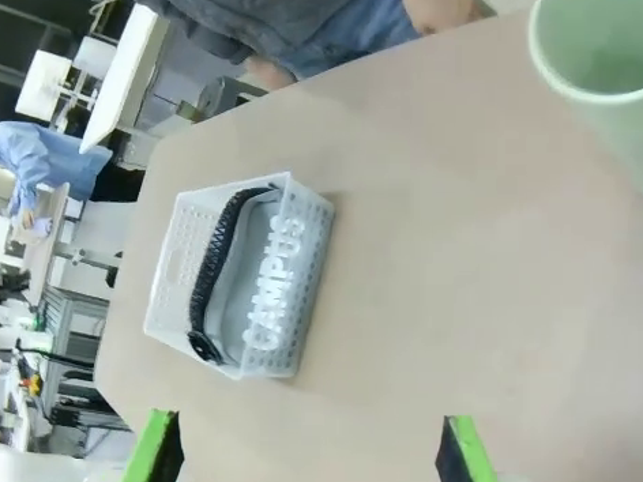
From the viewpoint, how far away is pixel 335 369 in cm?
46.4

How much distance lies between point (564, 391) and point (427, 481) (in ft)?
0.43

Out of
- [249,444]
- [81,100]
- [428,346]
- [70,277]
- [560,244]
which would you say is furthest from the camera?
[81,100]

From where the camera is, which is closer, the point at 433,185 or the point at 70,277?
the point at 433,185

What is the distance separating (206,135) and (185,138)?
0.326 ft

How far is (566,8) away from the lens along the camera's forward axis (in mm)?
205

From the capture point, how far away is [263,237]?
52.2 cm

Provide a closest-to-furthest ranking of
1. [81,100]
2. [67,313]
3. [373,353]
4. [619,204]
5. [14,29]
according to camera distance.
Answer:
[619,204] → [373,353] → [67,313] → [81,100] → [14,29]

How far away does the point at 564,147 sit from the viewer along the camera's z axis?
0.34 metres

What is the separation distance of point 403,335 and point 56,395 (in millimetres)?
2132

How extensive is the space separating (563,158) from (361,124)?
248mm

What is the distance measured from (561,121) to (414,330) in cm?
21.0

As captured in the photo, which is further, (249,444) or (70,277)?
(70,277)

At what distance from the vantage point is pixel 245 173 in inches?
27.91

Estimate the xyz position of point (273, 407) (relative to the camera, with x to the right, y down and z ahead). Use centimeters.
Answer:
(-5.2, 18.3, 51.7)

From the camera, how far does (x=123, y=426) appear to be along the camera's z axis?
2234 mm

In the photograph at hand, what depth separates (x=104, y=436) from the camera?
2.20 metres

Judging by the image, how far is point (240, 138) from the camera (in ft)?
2.48

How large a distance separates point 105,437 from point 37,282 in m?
0.87

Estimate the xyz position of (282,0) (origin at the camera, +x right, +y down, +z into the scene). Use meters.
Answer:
(-0.047, -0.324, 0.609)

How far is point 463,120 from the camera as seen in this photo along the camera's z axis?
427 millimetres

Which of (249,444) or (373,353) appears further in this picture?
(249,444)

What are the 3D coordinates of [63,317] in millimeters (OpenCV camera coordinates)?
(-1190, 346, 2040)
